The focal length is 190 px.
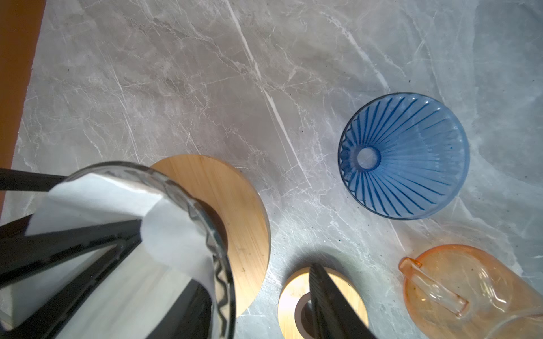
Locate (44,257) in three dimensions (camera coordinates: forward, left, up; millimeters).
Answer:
(76, 88, -35)

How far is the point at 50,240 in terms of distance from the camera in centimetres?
8.2

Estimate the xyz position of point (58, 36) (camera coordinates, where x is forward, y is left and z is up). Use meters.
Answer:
(0.313, 0.340, 0.196)

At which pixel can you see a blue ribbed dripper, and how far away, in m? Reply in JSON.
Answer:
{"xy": [402, 155], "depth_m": 0.191}

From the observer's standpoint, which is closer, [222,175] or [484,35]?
[222,175]

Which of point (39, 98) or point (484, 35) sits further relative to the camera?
point (39, 98)

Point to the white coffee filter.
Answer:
[170,234]

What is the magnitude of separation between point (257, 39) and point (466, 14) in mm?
237

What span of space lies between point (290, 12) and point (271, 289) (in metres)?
0.339

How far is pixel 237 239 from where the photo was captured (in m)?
0.132

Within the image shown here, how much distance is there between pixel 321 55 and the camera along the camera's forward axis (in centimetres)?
23.8

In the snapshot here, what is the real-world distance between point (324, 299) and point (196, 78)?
280 millimetres

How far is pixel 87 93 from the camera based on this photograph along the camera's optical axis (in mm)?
303

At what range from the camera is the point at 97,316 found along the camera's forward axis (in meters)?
0.103

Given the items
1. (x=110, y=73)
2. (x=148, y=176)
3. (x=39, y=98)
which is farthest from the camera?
(x=39, y=98)

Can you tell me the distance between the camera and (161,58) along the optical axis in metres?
0.279

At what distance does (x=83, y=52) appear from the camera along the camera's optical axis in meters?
0.303

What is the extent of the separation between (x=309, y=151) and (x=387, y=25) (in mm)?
166

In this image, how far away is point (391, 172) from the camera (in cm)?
20.0
